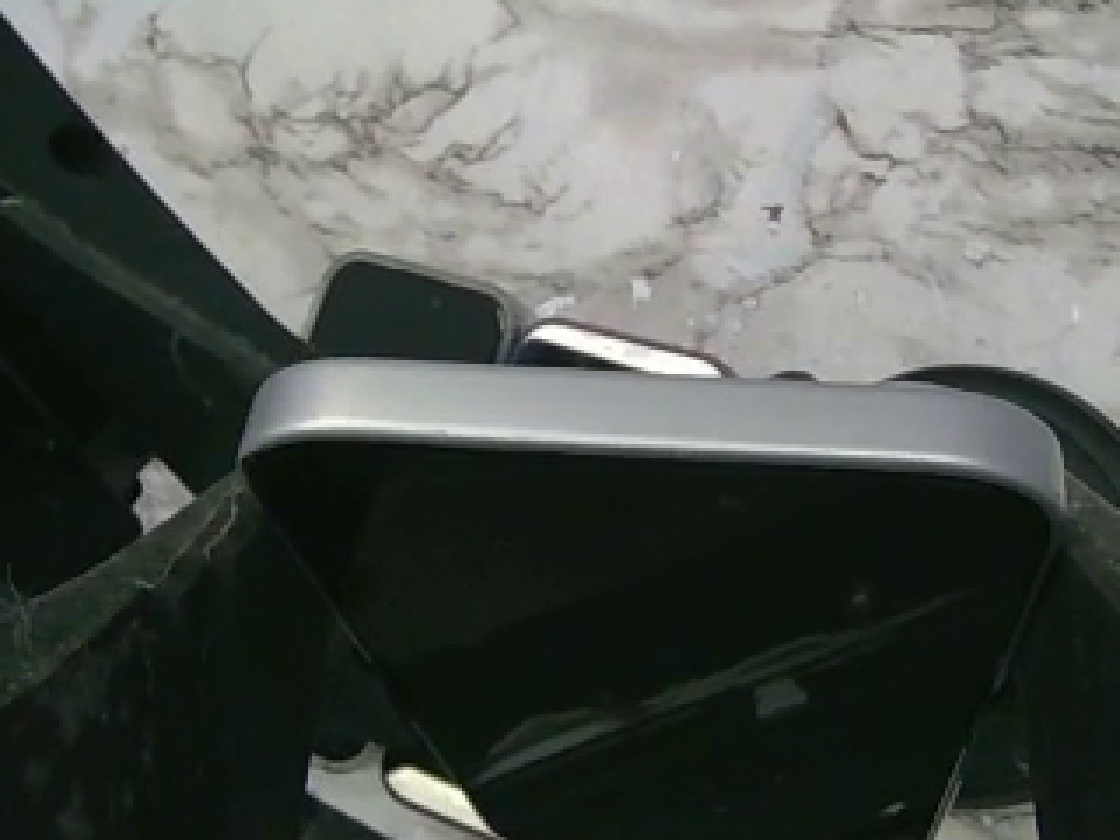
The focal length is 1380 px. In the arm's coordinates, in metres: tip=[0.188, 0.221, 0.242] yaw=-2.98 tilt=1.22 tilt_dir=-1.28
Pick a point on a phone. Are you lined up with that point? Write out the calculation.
Phone: pixel (684, 617)
Spot straight below the gripper: (667, 501)
Offset right in the image ≈ 0.004 m
Offset up in the image ≈ -0.014 m
Image right, in the arm's axes = (cos(yaw), sin(yaw)) = (cos(-2.98), sin(-2.98)) = (-0.987, -0.161)
Image up, in the arm's axes = (-sin(yaw), cos(yaw)) = (0.161, -0.987)
Move = offset right × image right + offset up × image up = 0.004 × (-0.987, -0.161) + (-0.014) × (0.161, -0.987) = (-0.006, 0.013) m
New position = tip + move = (0.188, 0.221) + (-0.006, 0.013) = (0.182, 0.234) m
Length of the move = √((-0.006)² + 0.013²) = 0.014 m
Lined up (within 0.02 m)? 0.014 < 0.02, so yes
